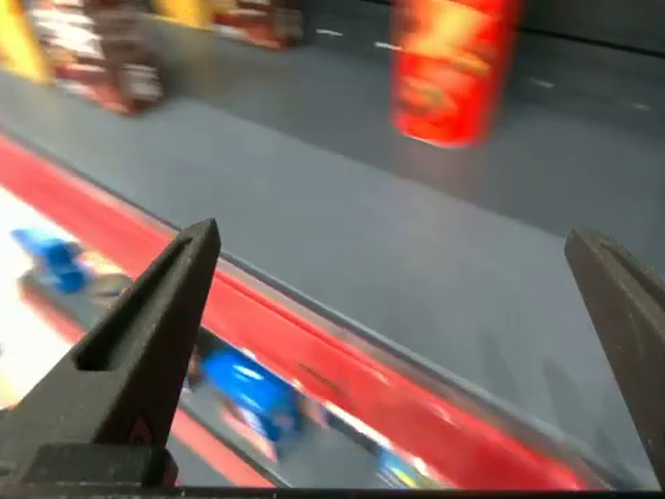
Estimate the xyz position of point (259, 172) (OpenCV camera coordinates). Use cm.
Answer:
(-5.3, -5.8, 34.5)

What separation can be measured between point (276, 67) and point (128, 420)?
0.448m

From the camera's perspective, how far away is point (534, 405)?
20.9cm

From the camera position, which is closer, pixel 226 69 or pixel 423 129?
pixel 423 129

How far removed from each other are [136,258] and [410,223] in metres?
0.196

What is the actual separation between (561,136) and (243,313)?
0.944 feet

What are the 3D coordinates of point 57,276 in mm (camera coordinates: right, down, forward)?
(-455, 45, 789)

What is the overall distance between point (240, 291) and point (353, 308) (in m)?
0.078

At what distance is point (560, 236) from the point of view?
282mm

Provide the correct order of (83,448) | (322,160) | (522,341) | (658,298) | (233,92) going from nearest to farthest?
(83,448)
(658,298)
(522,341)
(322,160)
(233,92)

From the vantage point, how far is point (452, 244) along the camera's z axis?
282mm

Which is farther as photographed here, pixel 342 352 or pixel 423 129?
pixel 423 129

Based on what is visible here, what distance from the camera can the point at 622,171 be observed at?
0.327 m

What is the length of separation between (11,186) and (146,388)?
0.402m

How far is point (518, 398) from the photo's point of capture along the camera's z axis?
21.1cm

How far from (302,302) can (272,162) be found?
5.32 inches

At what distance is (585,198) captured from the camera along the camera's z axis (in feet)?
1.008

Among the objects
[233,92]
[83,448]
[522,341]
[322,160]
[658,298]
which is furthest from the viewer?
[233,92]

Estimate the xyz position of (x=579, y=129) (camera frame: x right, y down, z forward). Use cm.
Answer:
(20.7, -10.1, 36.7)

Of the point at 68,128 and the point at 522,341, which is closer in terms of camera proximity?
the point at 522,341

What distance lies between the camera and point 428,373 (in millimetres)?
229

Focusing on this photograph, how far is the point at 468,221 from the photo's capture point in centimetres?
29.7

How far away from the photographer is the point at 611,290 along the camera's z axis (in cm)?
9.8
